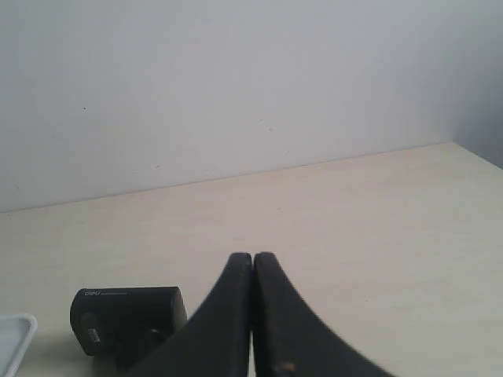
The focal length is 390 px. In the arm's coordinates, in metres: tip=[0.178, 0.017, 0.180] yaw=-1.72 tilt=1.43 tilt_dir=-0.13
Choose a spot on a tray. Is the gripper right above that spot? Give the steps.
Tray: pixel (13, 338)
Going straight down, the gripper lands: below the picture
Gap right in the picture ≈ -0.281 m
Gap up in the picture ≈ 0.189 m
Picture right, in the arm's axes = (cos(yaw), sin(yaw)) = (cos(-1.72), sin(-1.72)) = (-0.149, -0.989)
Picture up, in the arm's axes = (-sin(yaw), cos(yaw)) = (0.989, -0.149)
Move = gap right * picture right + gap up * picture up = -0.281 * (-0.149, -0.989) + 0.189 * (0.989, -0.149) = (0.229, 0.250) m
Target = tip + move = (0.178, 0.017) + (0.229, 0.250) = (0.407, 0.267) m
Distance to move = sqrt(0.229^2 + 0.250^2) = 0.339 m
Lined up (within 0.02 m)? 0.339 >= 0.02, so no
